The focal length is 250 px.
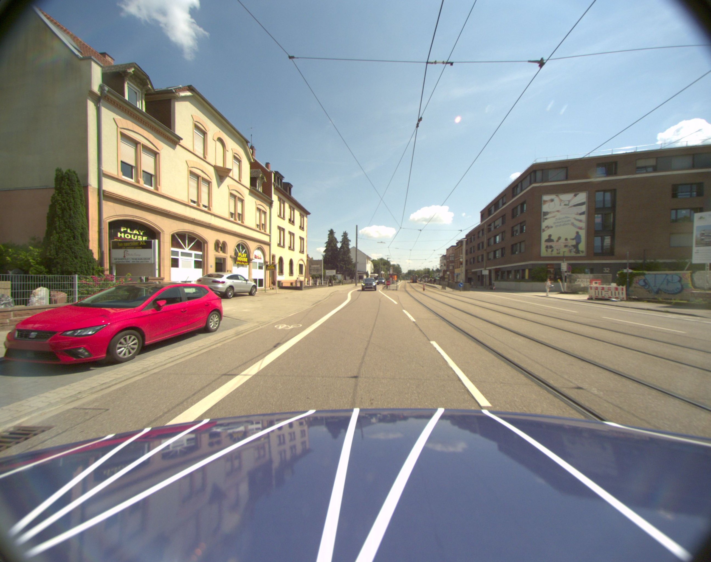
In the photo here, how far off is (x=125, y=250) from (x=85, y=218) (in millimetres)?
1883

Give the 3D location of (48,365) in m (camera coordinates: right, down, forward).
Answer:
(-4.79, 1.27, 3.87)

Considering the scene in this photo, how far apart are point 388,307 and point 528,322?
623 centimetres

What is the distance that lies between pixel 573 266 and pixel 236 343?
39479mm

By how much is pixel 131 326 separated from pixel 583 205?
45.0 m

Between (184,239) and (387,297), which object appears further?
(387,297)

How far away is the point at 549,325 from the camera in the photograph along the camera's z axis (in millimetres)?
8515

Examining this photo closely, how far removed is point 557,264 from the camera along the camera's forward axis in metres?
33.5

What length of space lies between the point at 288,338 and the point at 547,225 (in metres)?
39.4

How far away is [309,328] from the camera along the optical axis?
862cm

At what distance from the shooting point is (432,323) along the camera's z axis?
876 centimetres

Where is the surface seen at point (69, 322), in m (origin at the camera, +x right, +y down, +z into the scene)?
(-5.14, 0.70, 4.47)

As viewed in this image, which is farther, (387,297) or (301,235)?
(301,235)

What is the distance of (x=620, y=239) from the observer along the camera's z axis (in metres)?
31.4

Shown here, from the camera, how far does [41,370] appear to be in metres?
4.02

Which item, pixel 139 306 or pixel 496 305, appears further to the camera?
pixel 496 305

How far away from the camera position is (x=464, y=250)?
2991 inches

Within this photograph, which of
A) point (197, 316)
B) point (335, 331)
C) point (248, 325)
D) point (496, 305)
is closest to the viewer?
point (197, 316)

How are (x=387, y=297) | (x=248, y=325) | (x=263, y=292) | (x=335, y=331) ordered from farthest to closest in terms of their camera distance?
(x=263, y=292) → (x=387, y=297) → (x=248, y=325) → (x=335, y=331)

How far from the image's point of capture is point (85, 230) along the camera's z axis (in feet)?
33.1

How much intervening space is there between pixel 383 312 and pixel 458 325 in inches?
143

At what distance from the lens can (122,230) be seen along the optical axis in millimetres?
11901

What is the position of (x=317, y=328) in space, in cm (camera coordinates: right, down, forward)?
(-134, 154, 856)
